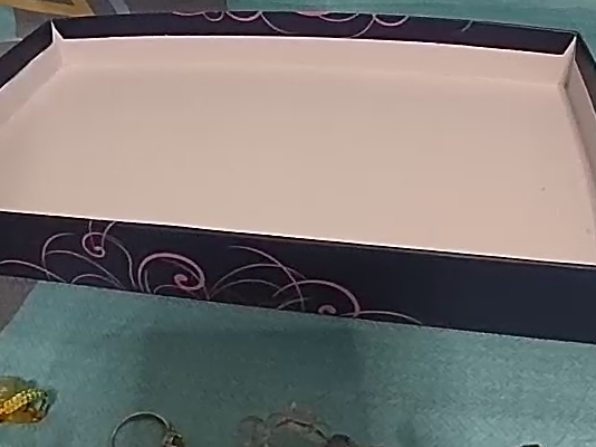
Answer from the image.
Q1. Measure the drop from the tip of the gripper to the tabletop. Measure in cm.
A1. 4.5

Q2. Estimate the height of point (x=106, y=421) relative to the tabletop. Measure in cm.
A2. 0.0

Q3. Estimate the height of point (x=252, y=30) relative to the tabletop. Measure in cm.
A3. 2.0

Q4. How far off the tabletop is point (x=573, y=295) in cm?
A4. 2.0

